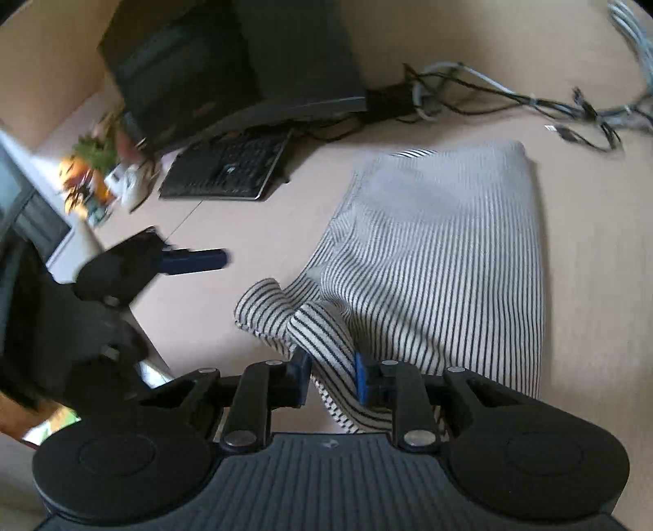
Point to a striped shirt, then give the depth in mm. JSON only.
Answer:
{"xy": [441, 261], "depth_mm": 198}

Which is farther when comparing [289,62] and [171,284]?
[171,284]

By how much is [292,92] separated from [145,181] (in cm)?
74.8

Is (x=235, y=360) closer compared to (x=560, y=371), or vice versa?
(x=560, y=371)

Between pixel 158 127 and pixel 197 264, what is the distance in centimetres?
58.5

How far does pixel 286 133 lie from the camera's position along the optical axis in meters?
0.440

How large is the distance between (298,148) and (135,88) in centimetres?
44.2

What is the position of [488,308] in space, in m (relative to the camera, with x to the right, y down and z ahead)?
(0.090, 0.017, 0.162)

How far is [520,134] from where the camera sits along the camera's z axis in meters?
0.307

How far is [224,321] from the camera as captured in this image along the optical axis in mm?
305

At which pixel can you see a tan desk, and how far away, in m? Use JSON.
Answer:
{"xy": [253, 228], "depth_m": 0.393}

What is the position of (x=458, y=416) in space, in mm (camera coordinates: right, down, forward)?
(34, 37, 71)

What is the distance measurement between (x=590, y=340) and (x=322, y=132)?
19.76 inches

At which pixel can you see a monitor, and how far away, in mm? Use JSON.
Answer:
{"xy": [228, 65], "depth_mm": 339}

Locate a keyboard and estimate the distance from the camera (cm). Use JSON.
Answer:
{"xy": [228, 170], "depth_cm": 47.7}

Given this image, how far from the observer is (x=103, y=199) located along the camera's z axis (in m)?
1.082

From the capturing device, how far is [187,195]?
21.96 inches

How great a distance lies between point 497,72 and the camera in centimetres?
32.8

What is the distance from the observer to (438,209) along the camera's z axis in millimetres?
237

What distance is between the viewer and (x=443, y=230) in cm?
21.8

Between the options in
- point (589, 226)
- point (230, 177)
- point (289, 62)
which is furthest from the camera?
point (230, 177)
